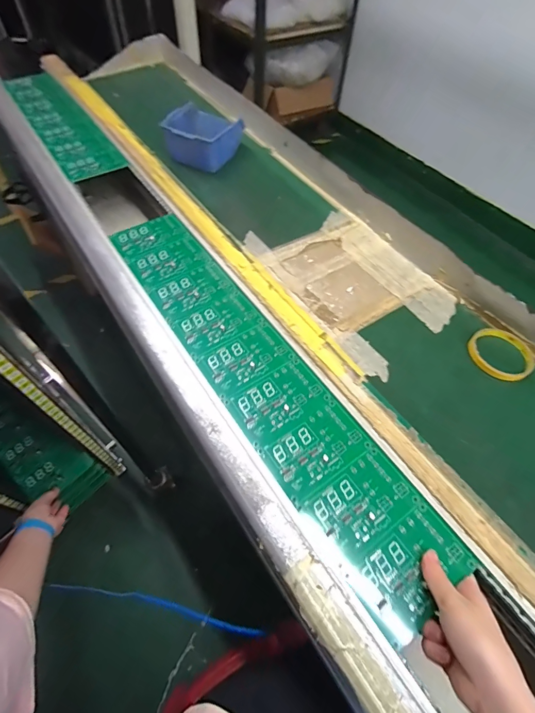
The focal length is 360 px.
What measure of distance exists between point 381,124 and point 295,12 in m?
0.734

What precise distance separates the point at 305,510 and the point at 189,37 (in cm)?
131.7

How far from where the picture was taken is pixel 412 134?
6.998ft

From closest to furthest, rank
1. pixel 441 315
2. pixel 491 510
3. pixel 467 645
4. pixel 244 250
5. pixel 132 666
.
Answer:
pixel 467 645
pixel 491 510
pixel 441 315
pixel 244 250
pixel 132 666

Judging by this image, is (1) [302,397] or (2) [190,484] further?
(2) [190,484]

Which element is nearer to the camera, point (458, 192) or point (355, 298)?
point (355, 298)

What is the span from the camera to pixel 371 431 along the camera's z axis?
0.449 meters

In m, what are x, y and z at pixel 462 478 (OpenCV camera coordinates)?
(0.222, 0.140, 0.415)

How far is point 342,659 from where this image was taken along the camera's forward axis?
12.61 inches

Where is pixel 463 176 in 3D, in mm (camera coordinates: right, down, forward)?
(1126, -1037, 2094)

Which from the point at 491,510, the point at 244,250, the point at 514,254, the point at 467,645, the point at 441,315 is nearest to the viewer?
the point at 467,645

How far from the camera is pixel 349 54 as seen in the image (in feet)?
6.604

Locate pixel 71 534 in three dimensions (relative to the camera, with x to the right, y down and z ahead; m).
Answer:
(-0.535, 0.487, 0.995)

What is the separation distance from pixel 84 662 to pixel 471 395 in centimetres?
112.2

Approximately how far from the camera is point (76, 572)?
974 mm

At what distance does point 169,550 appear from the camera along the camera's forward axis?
1.041 meters

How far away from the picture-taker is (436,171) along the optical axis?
6.574ft

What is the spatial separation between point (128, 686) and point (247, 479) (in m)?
0.865

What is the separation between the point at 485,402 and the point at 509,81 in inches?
84.00

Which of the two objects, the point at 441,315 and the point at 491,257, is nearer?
the point at 441,315

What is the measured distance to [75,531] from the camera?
1000mm

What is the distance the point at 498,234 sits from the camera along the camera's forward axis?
6.243ft

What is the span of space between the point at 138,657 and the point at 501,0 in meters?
2.863
